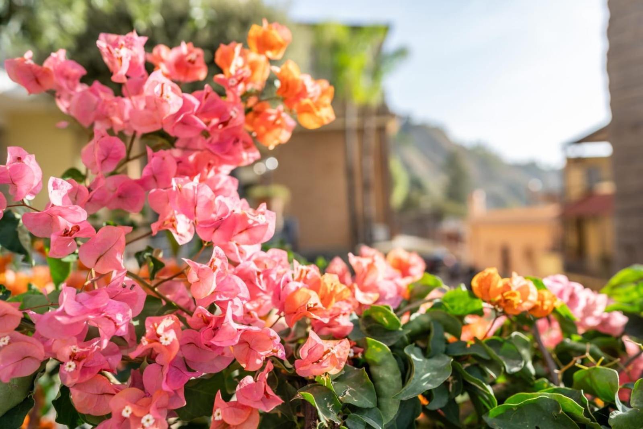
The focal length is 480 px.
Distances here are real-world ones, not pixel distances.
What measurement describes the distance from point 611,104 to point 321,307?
50.7 inches

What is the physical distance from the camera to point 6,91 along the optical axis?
5594 mm

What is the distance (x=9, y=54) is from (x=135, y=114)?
386cm

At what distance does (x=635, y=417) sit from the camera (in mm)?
351

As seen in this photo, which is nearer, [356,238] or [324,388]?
[324,388]

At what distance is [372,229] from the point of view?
8.87 meters

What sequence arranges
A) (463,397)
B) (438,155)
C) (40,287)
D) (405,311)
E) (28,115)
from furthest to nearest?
(438,155), (28,115), (40,287), (463,397), (405,311)

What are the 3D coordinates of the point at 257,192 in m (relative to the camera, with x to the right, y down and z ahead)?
(-0.79, -0.27, 5.96)

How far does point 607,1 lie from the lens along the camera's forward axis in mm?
1228

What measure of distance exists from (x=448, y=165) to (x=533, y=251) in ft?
117

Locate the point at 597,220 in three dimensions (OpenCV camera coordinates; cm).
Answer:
(789, 17, 1373)

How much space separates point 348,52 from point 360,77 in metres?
0.63

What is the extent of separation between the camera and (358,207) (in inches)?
371

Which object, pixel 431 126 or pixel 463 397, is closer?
pixel 463 397

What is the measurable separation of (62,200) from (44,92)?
242 mm

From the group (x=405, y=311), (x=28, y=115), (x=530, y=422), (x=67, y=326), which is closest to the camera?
(x=67, y=326)

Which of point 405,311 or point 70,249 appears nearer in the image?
point 70,249

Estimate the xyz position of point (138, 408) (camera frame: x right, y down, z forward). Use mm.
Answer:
(-124, 131, 326)

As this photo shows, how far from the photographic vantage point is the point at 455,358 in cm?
45

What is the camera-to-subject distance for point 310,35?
31.1 feet

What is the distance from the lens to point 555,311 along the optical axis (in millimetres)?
497

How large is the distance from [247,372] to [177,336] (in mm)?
86

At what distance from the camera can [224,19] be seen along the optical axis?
452 cm
